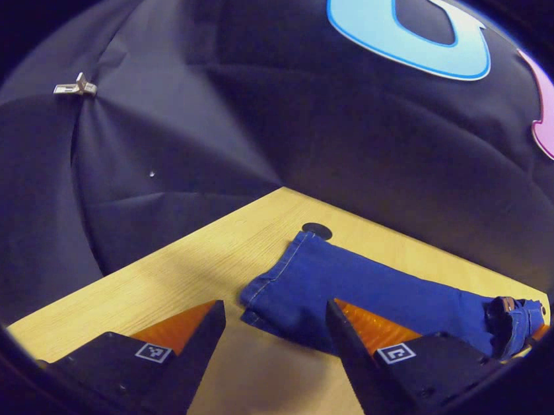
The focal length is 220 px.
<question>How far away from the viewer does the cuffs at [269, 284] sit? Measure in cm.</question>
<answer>20.7 cm</answer>
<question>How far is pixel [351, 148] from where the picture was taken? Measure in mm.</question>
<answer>344 mm</answer>
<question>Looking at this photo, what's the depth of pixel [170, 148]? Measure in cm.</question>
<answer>39.2 cm</answer>
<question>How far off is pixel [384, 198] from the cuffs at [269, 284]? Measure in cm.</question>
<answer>29.6 cm</answer>
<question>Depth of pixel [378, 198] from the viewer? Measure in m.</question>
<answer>0.382 m</answer>
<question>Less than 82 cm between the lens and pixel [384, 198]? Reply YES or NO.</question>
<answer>YES</answer>
